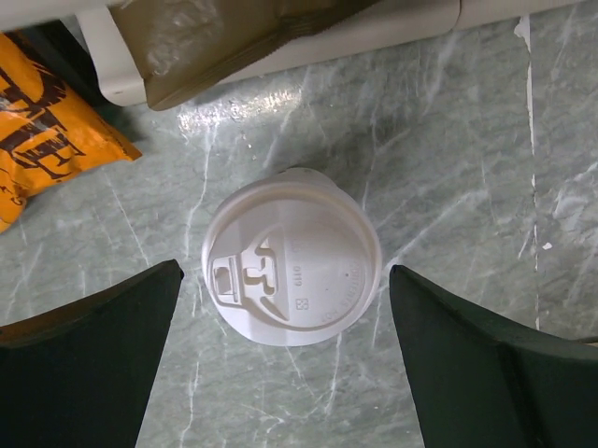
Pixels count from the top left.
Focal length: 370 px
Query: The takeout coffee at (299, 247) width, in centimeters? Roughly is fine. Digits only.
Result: 8
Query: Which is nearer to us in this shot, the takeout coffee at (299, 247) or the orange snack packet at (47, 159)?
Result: takeout coffee
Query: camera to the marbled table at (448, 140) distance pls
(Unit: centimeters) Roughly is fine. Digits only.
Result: 26
